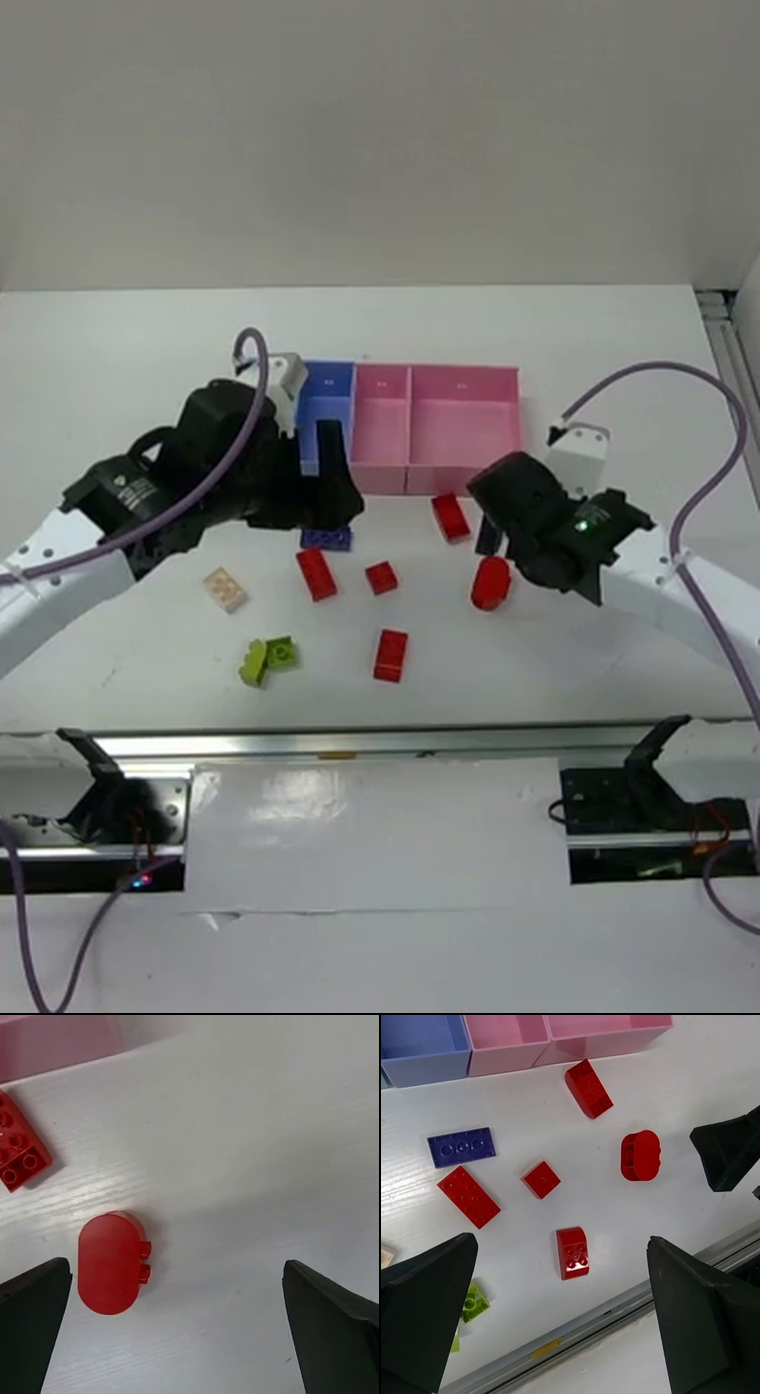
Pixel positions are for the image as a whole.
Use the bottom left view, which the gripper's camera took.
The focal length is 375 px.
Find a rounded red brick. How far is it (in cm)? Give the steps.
Pixel: (109, 1262)
Opposite edges: (114, 1211), (114, 1314)
Apparent span = 1314 - 1211 = 103 px
Actual span ≈ 6.3 cm
Distance from the camera = focal length × actual span / apparent span = 375 × 6.3 / 103 = 22.9 cm
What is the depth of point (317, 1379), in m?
0.109
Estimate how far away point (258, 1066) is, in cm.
24.8
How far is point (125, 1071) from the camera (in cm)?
24.8
